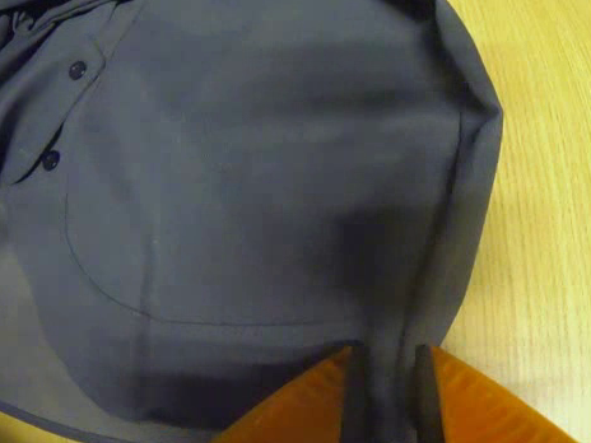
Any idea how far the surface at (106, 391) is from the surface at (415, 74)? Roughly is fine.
They're about 0.23 metres apart.
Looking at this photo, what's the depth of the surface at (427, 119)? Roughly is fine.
0.17 metres.
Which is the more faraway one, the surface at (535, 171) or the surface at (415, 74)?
the surface at (415, 74)
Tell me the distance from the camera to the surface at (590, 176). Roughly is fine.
Somewhere near 0.15 metres.
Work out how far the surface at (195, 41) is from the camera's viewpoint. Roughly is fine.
I'd say 0.23 metres.
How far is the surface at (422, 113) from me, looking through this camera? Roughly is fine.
Depth: 0.18 metres.
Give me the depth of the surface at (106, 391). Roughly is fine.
About 0.16 metres.
